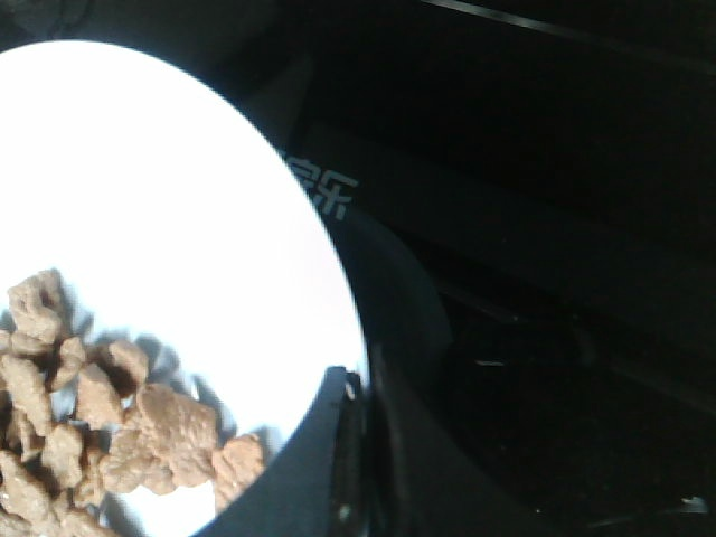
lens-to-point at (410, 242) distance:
7.2 inches
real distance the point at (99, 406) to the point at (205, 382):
1.2 inches
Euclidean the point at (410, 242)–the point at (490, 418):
2.4 inches
